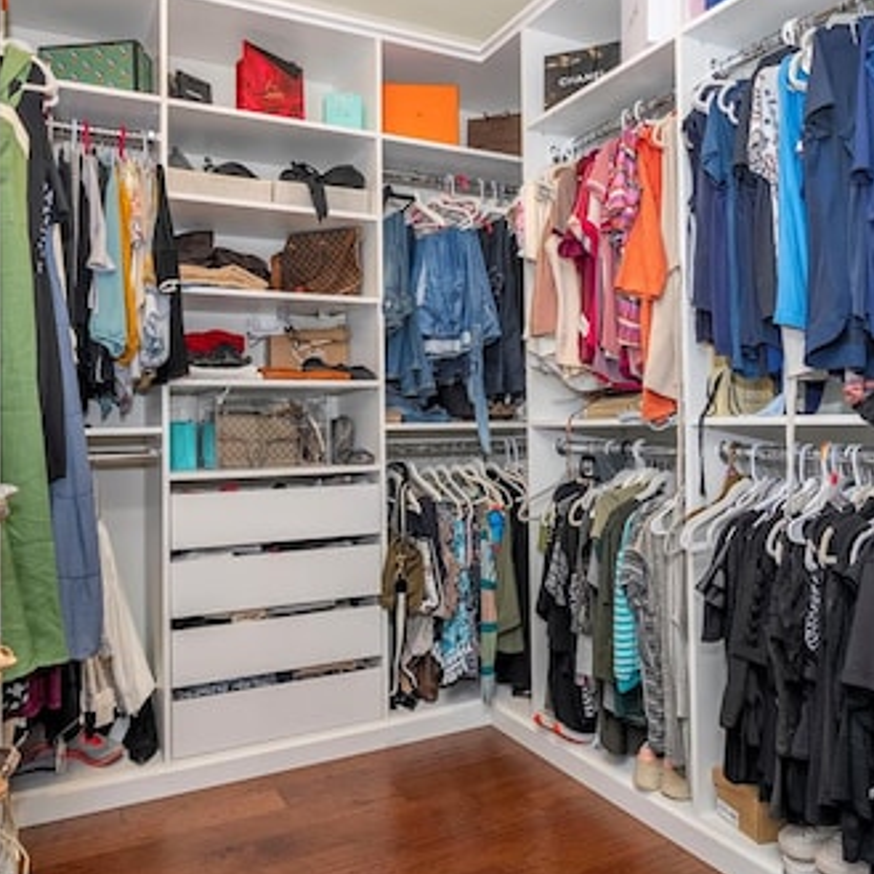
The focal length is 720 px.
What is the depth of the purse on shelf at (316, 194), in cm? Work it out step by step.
Edges: (282, 170), (327, 217)
Actual size ≈ 23.5 cm
Apparent size = sqrt((327 - 282)^2 + (217 - 170)^2) = 65 px
Depth = focal length * actual size / apparent size = 720 * 23.5 / 65 = 260.3 cm
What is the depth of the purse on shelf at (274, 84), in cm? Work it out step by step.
Edges: (251, 41), (251, 112)
Actual size ≈ 24.9 cm
Apparent size = 112 - 41 = 71 px
Depth = focal length * actual size / apparent size = 720 * 24.9 / 71 = 252.5 cm
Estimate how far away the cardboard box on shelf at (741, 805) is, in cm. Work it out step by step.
Edges: (711, 773), (777, 839)
Actual size ≈ 23.1 cm
Apparent size = sqrt((777 - 711)^2 + (839 - 773)^2) = 93 px
Depth = focal length * actual size / apparent size = 720 * 23.1 / 93 = 178.8 cm
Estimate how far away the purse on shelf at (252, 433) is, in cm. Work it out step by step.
Edges: (214, 439), (302, 439)
Actual size ≈ 29.5 cm
Apparent size = 302 - 214 = 88 px
Depth = focal length * actual size / apparent size = 720 * 29.5 / 88 = 241.4 cm
